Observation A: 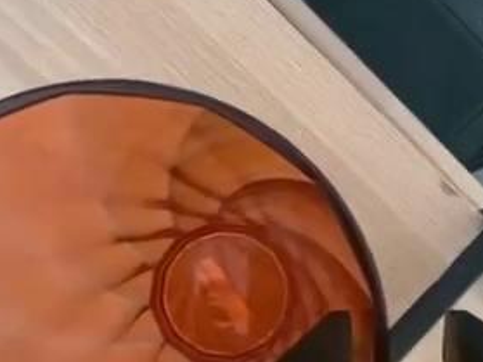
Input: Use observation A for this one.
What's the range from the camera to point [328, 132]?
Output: 27.9 cm
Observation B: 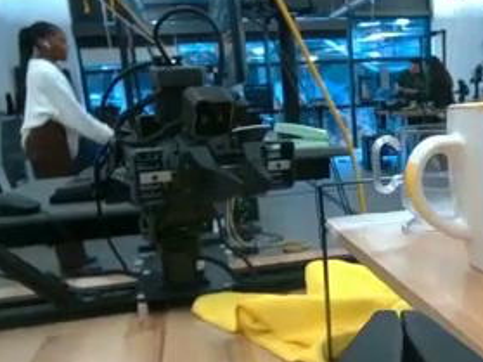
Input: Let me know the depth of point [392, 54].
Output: 547.0 cm
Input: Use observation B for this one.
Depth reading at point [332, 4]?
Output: 562.3 cm
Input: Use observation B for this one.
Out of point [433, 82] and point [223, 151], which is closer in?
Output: point [223, 151]
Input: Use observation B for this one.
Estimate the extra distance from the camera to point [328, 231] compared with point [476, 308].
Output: 23.0 cm
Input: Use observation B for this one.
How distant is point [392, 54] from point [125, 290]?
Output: 516.3 cm
